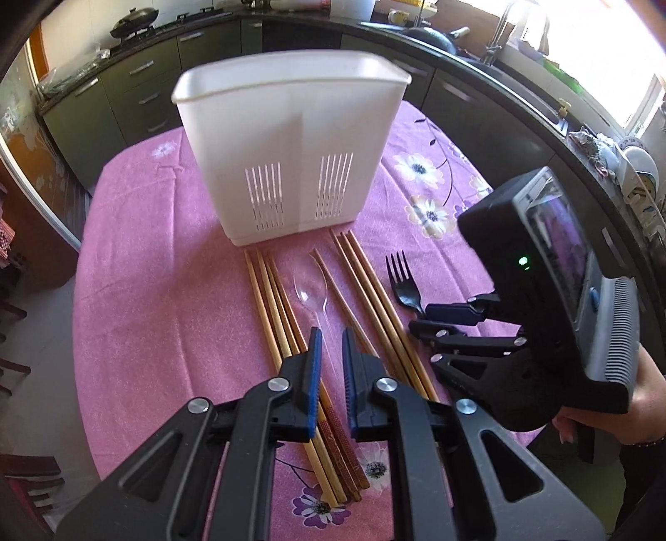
(1) How far is the round table at column 167, row 291 from me, looking through this camera? Answer in mm. Leave out the unit.
Solution: 207
(2) Using depth, how far is the spoon at column 310, row 287 from the white utensil holder at column 287, row 146? Answer in mm. Leave out the unit.
Solution: 122
(3) Estimate the camera's range to the spoon at column 310, row 287. Answer in mm. Leave out the unit.
Solution: 225
(4) what is distance of the spot at pixel column 354, row 409 to the camera
Answer in mm. Leave out the unit.
Solution: 73
(5) Work out which of the spot at pixel column 531, row 192 and the white utensil holder at column 287, row 146 is closer to the camera.
Solution: spot at pixel column 531, row 192
(6) From the camera's viewpoint, is the spot at pixel column 543, row 314 closer in than the spot at pixel column 458, row 373?
Solution: Yes.
(7) I want to know how far the spot at pixel column 135, row 414 is from the camera. Answer in mm. Leave out the unit.
Solution: 152
